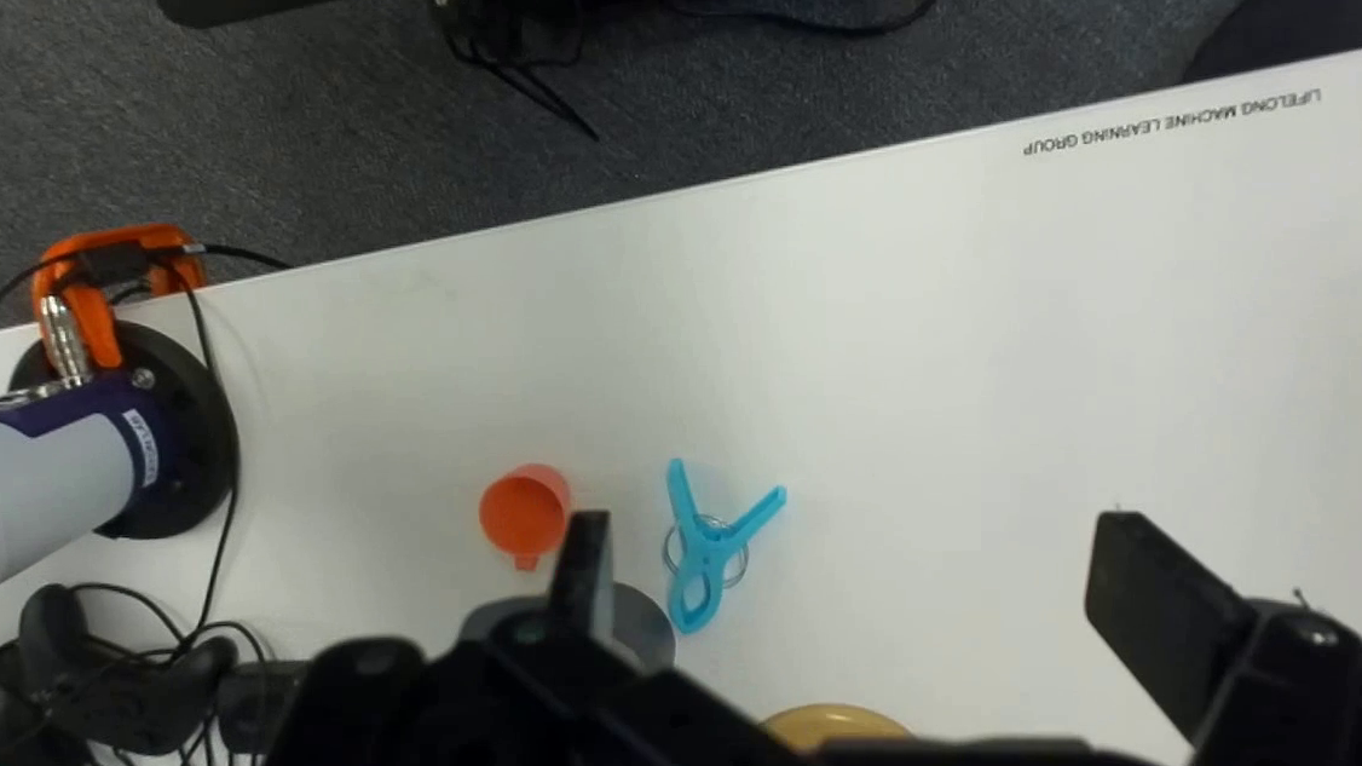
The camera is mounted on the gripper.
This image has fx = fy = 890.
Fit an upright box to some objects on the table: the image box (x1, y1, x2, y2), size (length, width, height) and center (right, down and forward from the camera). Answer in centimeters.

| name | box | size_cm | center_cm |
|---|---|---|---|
| blue plastic clamp | [666, 459, 787, 634] | [11.7, 7.7, 2.4] | [1.9, 11.6, 60.0] |

